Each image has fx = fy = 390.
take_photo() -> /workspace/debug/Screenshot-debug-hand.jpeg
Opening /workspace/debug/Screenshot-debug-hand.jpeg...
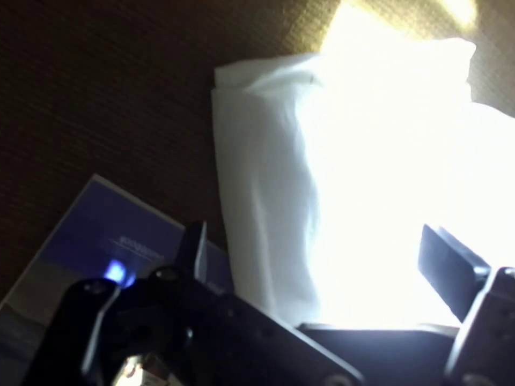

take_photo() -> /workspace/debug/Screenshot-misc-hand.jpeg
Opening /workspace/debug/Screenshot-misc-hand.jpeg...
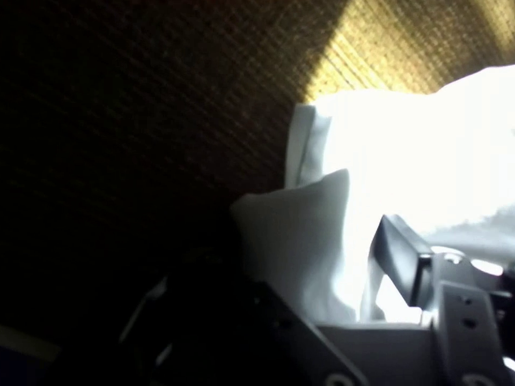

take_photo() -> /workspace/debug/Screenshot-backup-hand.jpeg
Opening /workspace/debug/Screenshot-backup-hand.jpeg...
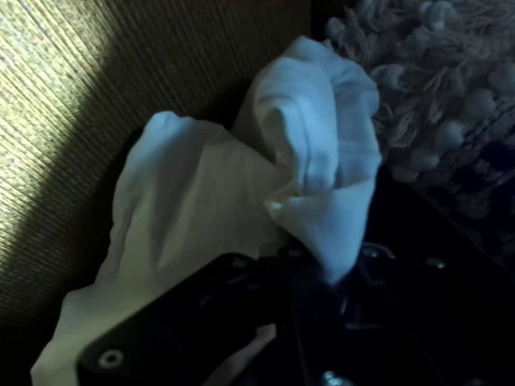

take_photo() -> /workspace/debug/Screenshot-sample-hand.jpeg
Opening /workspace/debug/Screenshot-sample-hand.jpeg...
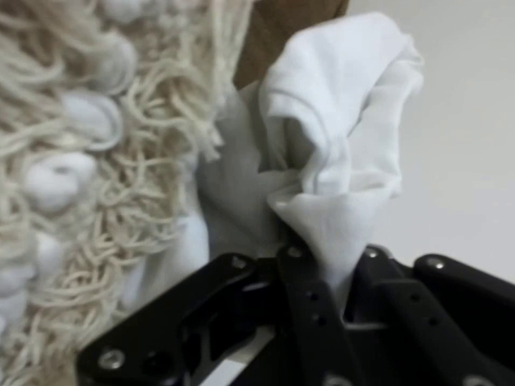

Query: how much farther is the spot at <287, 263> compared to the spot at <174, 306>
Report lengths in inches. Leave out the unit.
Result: 1
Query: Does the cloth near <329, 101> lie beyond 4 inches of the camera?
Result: yes
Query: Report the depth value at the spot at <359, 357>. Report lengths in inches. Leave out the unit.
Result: 3
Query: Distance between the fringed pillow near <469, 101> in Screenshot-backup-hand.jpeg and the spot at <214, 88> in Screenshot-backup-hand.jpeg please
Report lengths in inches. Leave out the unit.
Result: 6
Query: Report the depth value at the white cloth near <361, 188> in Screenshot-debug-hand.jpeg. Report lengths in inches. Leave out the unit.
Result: 10
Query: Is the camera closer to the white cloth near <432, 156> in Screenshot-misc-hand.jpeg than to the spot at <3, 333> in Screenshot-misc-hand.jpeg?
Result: no
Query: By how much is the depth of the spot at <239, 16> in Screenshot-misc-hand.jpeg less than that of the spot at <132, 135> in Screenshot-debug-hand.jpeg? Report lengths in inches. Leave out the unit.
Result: 4
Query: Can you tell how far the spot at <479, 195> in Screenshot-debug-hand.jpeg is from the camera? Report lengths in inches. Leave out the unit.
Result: 11
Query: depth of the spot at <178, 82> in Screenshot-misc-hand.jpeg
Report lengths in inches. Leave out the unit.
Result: 5
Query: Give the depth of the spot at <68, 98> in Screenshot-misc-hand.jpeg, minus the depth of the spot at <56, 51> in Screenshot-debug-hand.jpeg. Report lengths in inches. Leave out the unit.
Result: -3
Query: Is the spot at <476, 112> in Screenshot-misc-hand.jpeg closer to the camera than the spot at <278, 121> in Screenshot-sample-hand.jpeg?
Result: no
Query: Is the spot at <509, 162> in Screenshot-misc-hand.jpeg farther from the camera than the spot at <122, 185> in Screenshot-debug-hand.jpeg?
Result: no
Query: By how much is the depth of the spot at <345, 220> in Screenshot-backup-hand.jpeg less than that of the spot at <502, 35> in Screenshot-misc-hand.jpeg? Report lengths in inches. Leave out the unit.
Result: 3
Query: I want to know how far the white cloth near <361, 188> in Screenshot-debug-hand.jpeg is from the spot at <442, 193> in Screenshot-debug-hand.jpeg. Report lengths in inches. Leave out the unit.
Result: 3
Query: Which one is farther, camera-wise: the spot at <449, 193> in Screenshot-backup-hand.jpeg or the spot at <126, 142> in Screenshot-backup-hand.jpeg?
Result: spot at <449, 193> in Screenshot-backup-hand.jpeg
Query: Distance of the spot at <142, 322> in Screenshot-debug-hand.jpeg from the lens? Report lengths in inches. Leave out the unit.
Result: 4
